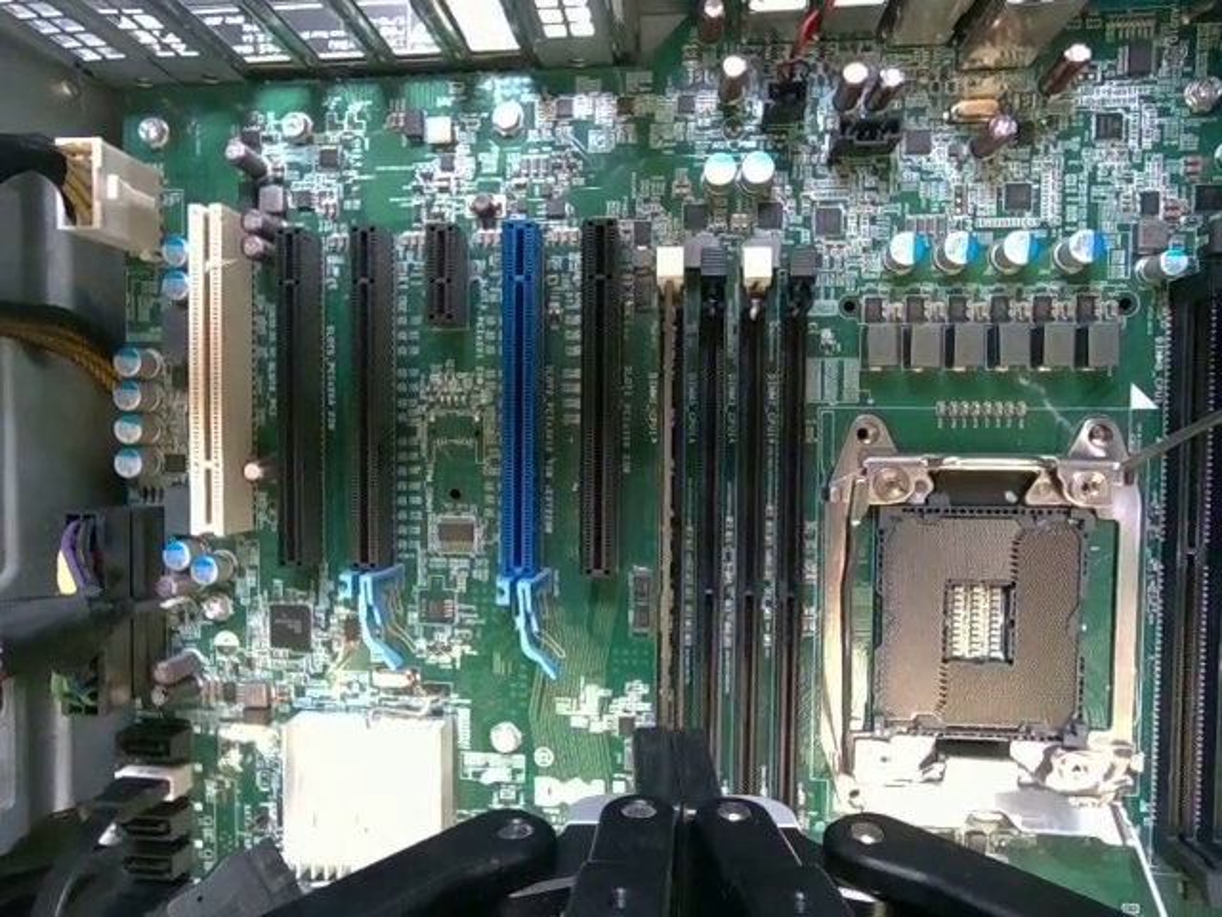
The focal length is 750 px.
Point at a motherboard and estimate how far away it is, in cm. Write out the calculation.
Pixel: (711, 386)
Edges: (119, 422), (1170, 459)
Span in the image = √((1170 - 119)² + (459 - 422)²) = 1052 px
Actual span ≈ 27.3 cm
Distance = focal length · actual span / span in the image = 750 · 27.3 / 1052 = 19.5 cm
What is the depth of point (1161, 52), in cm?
18.1
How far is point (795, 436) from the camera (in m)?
0.191
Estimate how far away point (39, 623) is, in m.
0.146
